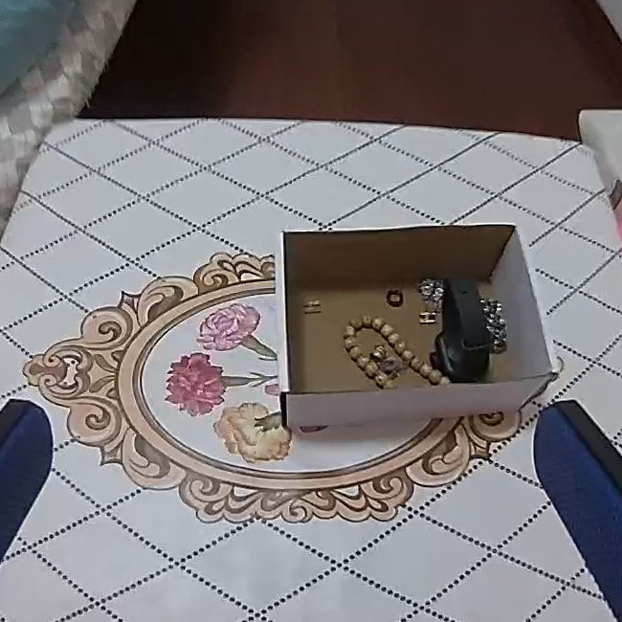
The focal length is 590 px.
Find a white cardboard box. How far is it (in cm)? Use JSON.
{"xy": [344, 271], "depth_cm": 42.7}
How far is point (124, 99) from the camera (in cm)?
120.1
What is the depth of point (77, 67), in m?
0.626
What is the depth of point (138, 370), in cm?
40.4
